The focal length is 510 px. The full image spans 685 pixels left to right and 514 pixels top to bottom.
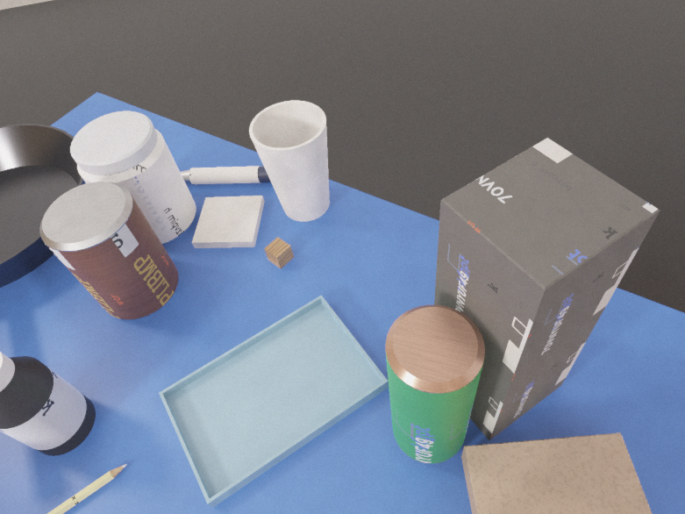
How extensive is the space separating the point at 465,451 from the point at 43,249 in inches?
17.10

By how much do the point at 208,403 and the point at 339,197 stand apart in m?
0.243

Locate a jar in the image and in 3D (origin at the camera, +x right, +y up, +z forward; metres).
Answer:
(137, 168), at (-0.180, 0.077, 0.446)

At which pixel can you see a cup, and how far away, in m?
(296, 163), 0.445 m

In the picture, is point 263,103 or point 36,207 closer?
point 36,207

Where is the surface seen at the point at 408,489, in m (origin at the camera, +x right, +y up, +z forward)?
(0.046, -0.162, 0.353)

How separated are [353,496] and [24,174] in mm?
537

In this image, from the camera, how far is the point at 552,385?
0.363 m

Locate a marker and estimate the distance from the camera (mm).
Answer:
[225,175], 551 mm

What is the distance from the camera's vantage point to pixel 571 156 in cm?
25.7

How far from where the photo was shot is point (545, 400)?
0.380 metres

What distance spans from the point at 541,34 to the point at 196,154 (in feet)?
5.561

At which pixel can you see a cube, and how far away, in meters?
[279, 253], 0.473 meters

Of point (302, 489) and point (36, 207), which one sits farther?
point (36, 207)

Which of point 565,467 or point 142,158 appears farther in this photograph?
point 142,158

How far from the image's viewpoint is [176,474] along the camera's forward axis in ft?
1.237

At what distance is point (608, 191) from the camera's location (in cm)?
24.0

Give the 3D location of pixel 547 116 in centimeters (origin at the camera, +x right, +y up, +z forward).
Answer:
(63.9, 43.8, 158.2)

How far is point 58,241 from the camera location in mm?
383

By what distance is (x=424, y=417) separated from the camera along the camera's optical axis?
0.950ft

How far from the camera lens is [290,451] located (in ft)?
1.223
